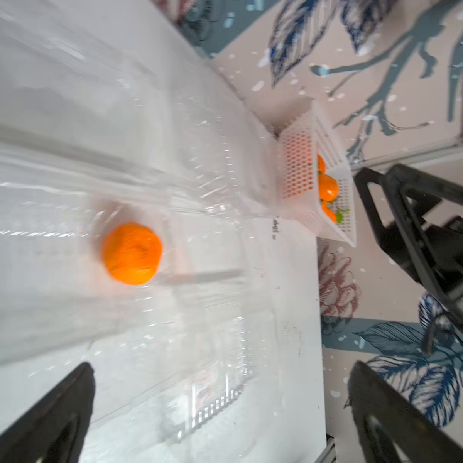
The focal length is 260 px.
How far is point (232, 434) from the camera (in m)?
0.39
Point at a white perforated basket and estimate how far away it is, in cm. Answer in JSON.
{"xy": [308, 139], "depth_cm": 57.6}
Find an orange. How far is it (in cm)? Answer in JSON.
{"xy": [133, 246], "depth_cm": 24.8}
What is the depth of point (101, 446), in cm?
24.2
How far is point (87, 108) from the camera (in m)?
0.27
